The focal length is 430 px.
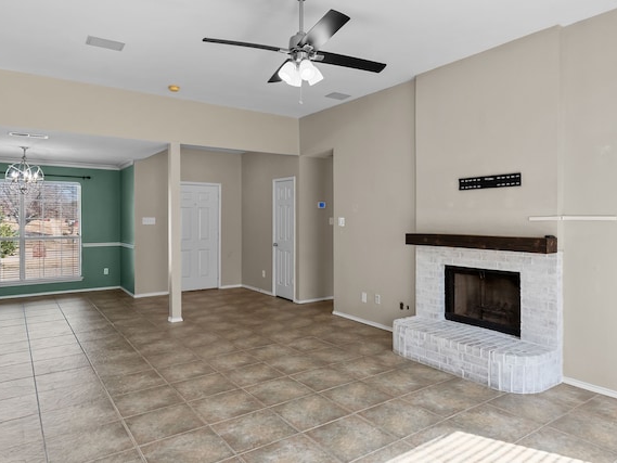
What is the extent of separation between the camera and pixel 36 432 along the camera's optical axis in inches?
109

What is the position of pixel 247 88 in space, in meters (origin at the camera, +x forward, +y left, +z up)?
(5.15, 0.72, 1.70)

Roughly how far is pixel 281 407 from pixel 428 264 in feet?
7.30

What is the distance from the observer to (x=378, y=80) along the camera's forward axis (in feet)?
16.0

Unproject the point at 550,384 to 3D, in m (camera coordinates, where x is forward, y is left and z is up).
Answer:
(3.45, -1.94, -1.23)

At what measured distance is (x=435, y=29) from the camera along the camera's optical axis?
3577 millimetres

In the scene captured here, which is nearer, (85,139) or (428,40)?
(428,40)

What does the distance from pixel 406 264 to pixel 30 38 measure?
4267 millimetres

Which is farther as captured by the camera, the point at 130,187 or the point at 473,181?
the point at 130,187

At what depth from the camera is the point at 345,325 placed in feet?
17.8

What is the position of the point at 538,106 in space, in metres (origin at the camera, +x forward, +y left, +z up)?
(3.63, -1.94, 1.05)

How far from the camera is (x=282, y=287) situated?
7308 millimetres

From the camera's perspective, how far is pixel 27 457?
2.49 meters

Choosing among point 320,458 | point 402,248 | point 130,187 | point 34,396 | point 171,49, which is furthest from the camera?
point 130,187

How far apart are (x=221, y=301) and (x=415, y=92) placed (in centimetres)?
433

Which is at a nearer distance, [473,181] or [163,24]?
[163,24]

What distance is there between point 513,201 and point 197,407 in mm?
3104

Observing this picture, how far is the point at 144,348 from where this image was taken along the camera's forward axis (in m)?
4.54

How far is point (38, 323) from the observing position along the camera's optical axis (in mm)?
5651

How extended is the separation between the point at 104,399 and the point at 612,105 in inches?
175

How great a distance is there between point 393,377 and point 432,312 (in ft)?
3.51

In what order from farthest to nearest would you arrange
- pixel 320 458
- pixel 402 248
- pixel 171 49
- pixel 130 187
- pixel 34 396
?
pixel 130 187, pixel 402 248, pixel 171 49, pixel 34 396, pixel 320 458

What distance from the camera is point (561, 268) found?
11.6ft
